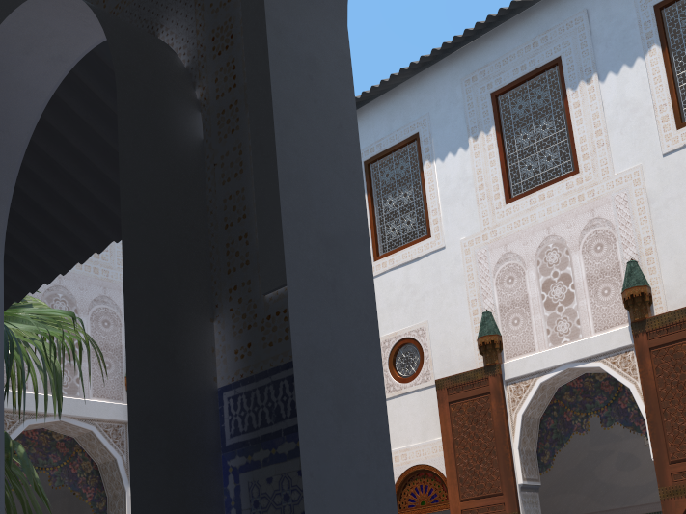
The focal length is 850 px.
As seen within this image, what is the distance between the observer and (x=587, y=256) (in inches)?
239

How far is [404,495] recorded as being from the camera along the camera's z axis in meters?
6.71

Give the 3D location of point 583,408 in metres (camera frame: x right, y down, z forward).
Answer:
(1.77, 1.10, 6.07)

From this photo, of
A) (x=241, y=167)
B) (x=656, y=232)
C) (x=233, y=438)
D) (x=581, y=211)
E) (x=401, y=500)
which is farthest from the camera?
(x=401, y=500)

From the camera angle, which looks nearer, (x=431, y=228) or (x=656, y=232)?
(x=656, y=232)

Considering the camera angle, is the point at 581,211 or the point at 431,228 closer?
the point at 581,211

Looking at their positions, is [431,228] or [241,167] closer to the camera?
[241,167]

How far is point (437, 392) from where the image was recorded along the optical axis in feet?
21.6

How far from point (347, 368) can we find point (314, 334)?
6 cm

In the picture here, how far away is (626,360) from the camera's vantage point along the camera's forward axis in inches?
223

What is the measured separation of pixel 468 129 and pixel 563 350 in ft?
6.93

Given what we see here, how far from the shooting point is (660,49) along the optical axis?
240 inches

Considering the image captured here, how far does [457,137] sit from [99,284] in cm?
310

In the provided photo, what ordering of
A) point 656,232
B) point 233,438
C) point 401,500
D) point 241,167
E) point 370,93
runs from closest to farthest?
point 233,438 < point 241,167 < point 656,232 < point 401,500 < point 370,93

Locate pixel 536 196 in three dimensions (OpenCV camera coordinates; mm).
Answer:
(1470, -457, 6511)

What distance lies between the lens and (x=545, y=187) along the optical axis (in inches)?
255

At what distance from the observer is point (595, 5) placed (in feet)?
21.6

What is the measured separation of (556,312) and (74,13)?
16.6 ft

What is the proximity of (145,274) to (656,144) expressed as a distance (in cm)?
538

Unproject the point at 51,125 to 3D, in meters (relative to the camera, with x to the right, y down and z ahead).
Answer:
(-0.86, -0.37, 2.67)

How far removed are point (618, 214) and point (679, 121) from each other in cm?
71

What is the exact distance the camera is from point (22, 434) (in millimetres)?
6136

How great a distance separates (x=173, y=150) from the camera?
1.32 metres
